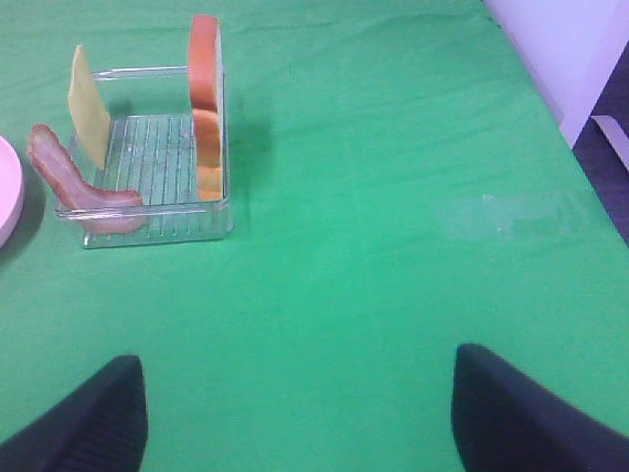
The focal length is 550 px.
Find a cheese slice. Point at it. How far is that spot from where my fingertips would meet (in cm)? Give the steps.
Where the fingertips would meet: at (293, 388), depth ≈ 12.0 cm
Cheese slice: at (89, 115), depth ≈ 50.5 cm
Ahead = object depth − fingertip depth = 50.5 − 12.0 = 38.5 cm
Right of the fingertips ≈ -18.5 cm
Down from the fingertips ≈ -14.9 cm
Straight-line distance = √(ahead² + right² + down²) = √(38.5² + (-18.5)² + (-14.9)²) = 45.2 cm
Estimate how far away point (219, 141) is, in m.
0.437
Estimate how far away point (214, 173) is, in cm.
46.0
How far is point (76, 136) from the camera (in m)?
0.492
